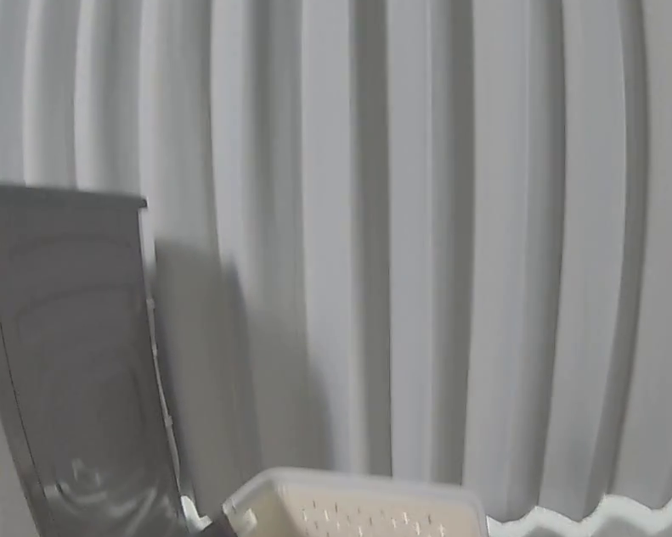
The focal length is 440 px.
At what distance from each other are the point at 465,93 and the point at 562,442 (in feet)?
2.803

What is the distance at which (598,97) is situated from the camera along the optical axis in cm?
86.1

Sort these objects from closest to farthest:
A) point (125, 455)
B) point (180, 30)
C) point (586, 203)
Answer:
point (125, 455) < point (586, 203) < point (180, 30)

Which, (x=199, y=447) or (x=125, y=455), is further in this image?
(x=199, y=447)

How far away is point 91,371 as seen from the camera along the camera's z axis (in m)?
0.699

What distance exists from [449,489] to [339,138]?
0.734m

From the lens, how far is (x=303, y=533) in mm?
697

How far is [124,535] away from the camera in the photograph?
0.691m

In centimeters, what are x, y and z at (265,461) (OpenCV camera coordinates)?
(-18.6, 46.8, 102.9)

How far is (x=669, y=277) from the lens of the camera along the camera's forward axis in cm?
85.3

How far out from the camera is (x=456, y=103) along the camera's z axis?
92.5 cm

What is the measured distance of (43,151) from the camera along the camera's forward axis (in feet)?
3.661

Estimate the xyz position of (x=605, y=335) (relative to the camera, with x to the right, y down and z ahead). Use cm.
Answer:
(60.6, 13.3, 87.8)

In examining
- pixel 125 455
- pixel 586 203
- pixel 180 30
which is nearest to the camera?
pixel 125 455

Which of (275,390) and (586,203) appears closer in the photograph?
(586,203)

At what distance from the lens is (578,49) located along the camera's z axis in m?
0.875

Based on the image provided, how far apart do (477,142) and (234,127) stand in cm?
53.4

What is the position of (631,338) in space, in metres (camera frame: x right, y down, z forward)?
(0.698, 0.141, 0.896)

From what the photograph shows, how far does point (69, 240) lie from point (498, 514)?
1108 millimetres

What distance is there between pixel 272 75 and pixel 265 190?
265 millimetres

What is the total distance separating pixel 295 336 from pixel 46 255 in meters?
0.591

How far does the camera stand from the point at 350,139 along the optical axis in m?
0.940

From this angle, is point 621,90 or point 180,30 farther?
point 180,30
